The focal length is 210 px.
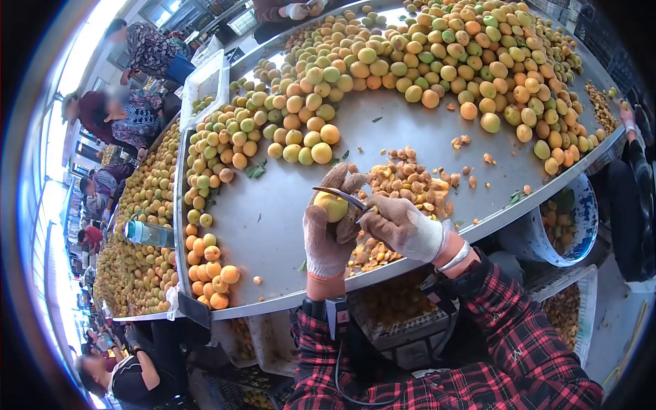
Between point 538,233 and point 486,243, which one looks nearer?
point 538,233

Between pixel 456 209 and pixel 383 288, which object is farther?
pixel 383 288

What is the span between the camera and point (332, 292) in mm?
314

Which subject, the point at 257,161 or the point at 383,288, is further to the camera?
the point at 383,288

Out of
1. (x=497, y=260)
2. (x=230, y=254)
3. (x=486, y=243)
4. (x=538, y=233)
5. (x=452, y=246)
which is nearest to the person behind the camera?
(x=452, y=246)

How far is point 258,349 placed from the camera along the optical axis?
757 mm

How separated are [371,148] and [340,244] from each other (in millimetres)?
278

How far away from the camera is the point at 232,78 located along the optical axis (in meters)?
0.78

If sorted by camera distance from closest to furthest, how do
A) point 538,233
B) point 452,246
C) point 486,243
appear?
point 452,246, point 538,233, point 486,243

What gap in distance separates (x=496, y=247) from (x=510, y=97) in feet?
1.84

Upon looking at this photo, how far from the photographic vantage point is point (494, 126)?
38.5 centimetres

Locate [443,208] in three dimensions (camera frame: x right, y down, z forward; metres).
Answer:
(0.194, -0.002, 0.393)

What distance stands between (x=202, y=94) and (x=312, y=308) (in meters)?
1.13

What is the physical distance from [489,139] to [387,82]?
0.31 m

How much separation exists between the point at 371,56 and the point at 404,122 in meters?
0.20

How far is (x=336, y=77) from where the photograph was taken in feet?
1.56

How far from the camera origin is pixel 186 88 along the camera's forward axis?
712mm

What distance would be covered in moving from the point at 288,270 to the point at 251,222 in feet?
0.58

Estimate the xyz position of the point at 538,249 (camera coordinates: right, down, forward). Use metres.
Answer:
(0.532, 0.112, 0.391)

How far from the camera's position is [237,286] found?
515mm

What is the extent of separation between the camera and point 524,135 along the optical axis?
0.35 m

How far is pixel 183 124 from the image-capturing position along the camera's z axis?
0.69 m

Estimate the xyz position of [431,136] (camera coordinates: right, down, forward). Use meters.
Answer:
(0.206, -0.179, 0.463)
